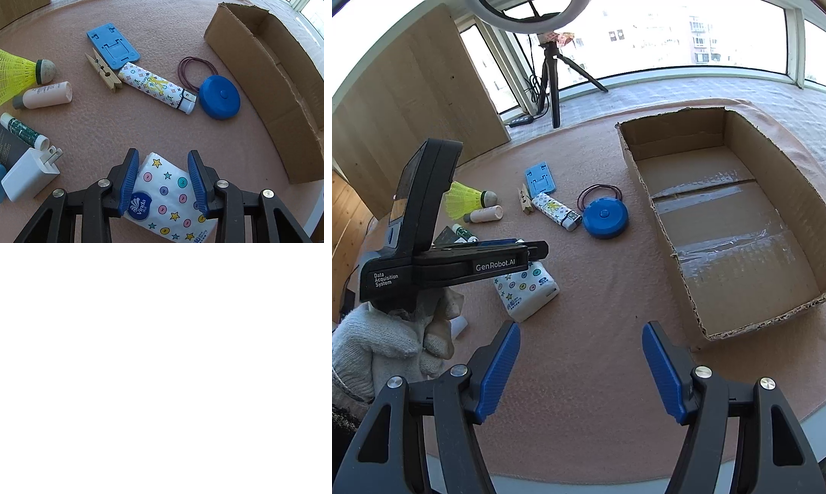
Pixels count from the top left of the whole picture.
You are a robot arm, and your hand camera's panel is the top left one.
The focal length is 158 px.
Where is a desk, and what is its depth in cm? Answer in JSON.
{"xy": [116, 131], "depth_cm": 13.6}
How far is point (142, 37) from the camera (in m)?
0.188
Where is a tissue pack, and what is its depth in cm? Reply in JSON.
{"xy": [170, 203], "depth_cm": 9.8}
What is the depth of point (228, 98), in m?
0.159
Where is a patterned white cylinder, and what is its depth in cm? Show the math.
Pixel: (157, 88)
Edges: (121, 69), (194, 106)
Apparent size = √((194 - 121)² + (106 - 69)²) = 82 px
Physical size ≈ 8.1 cm
Depth = focal length · physical size / apparent size = 158 · 8.1 / 82 = 15.6 cm
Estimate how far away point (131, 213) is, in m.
0.092
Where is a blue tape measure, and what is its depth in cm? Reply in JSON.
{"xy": [220, 98], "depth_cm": 15.6}
